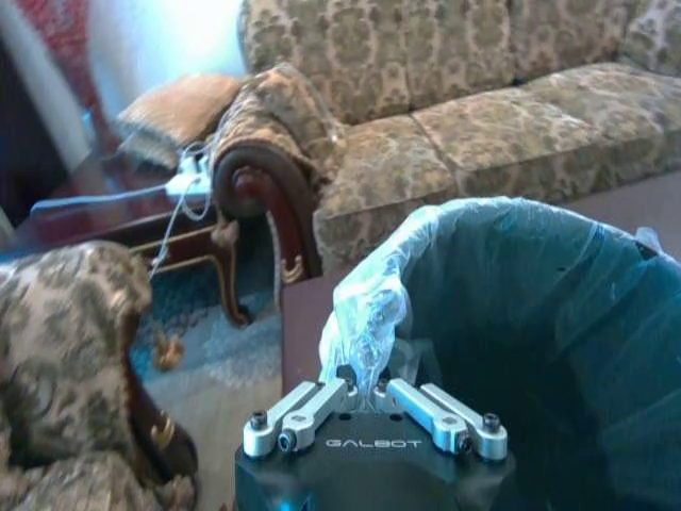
### Between the bin at <531, 320> and the surface at <659, 62>, which is nearer the lens?
The bin at <531, 320>, it seems.

### What's the camera's distance to the surface at <211, 411>? Round it.
Looks like 1.3 m.

### If you measured straight from the bin at <531, 320> to the surface at <659, 62> with a ruler, what would you get? Round it.
Roughly 1.9 m in a straight line.

### please estimate depth for the surface at <289, 104>
Round it.
It's roughly 1.3 m from the lens.

### The surface at <277, 367> or the surface at <619, 397>, which one's closer?
That would be the surface at <619, 397>.

### Would the surface at <468, 364> be farther from the viewpoint than the surface at <193, 400>? Return a boolean.
false

### I'm wondering how far the surface at <468, 364> is from the surface at <193, 400>. Round it.
Roughly 1.3 m in a straight line.

